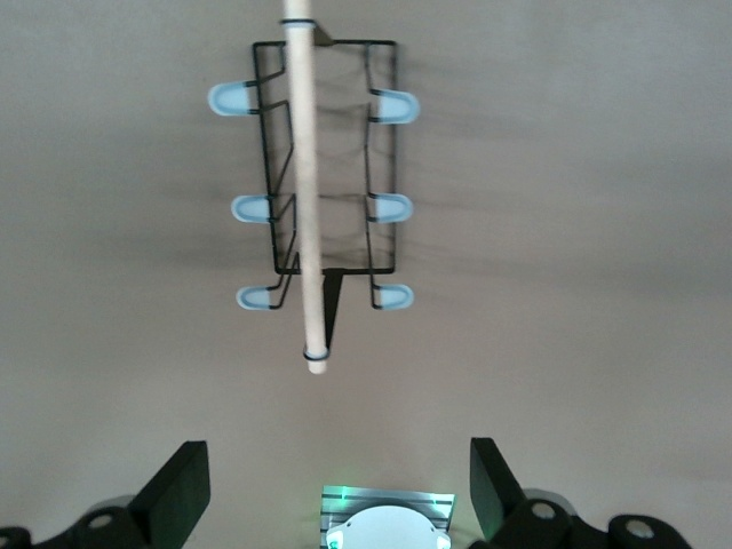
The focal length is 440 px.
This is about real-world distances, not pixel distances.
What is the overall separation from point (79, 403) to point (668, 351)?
0.748 meters

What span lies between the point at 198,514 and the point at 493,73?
0.416 meters

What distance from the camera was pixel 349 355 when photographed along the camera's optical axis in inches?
21.28

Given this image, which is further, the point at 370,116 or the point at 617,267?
the point at 617,267

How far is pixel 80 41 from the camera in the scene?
1.320 ft

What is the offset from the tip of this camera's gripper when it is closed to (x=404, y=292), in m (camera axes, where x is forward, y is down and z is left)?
(0.178, -0.052, -0.037)

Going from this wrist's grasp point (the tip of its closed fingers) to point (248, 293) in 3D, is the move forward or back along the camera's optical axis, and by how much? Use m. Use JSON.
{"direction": "forward", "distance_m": 0.177}

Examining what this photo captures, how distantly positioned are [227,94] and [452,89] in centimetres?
22.5

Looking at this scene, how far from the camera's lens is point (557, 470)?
0.617 m

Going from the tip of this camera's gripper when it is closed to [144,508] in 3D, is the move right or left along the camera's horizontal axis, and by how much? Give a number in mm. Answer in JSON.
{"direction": "left", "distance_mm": 48}

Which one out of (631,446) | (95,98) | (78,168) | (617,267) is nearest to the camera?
(95,98)

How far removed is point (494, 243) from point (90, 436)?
587 millimetres

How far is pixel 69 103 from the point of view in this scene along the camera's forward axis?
42.4 cm

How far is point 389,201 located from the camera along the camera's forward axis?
315mm

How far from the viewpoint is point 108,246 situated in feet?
1.592

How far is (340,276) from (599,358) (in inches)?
13.10

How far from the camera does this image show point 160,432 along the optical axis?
595 mm

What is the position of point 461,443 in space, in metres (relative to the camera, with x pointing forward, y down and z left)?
(0.597, 0.221, -0.124)

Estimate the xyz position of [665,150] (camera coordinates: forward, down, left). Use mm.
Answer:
(437, -128, -294)

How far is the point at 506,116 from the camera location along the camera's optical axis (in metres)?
0.426

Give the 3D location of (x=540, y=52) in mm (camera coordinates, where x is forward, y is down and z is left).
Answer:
(402, -208, -156)

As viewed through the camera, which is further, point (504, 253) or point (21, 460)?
point (21, 460)

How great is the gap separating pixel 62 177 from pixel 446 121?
1.299ft

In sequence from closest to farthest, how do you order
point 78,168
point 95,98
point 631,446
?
point 95,98 < point 78,168 < point 631,446

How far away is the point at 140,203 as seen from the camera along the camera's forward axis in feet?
1.524

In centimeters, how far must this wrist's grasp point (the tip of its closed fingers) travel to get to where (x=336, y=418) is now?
43.5
